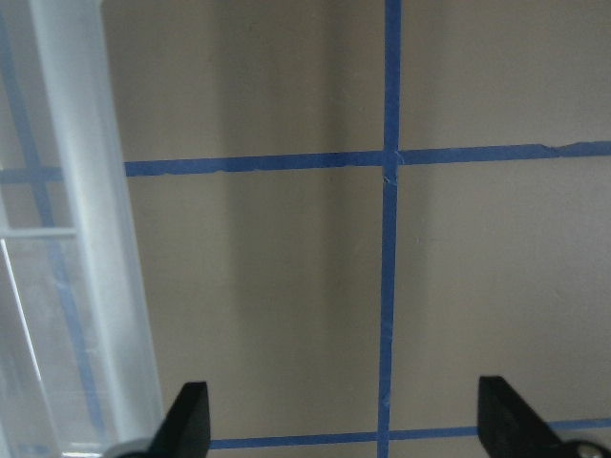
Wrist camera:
How far is pixel (347,364) from where the picture was taken? Measure in centimeters. -> Close to 35.4 centimeters.
What's the distance to pixel (276,304) from the camera position? Measure in centimeters. -> 33.4 centimeters.
From where the camera stands, is pixel (595,325) or pixel (379,60) closer? -> I'd say pixel (379,60).
